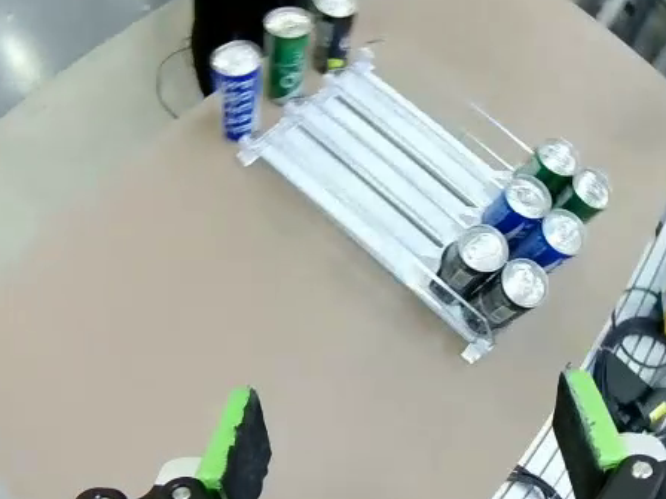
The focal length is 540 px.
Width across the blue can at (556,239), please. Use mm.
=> 45 mm
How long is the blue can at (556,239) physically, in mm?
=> 65 mm
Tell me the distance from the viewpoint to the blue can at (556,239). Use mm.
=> 531 mm
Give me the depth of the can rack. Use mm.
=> 683 mm
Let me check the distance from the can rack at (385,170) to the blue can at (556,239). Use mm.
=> 246 mm
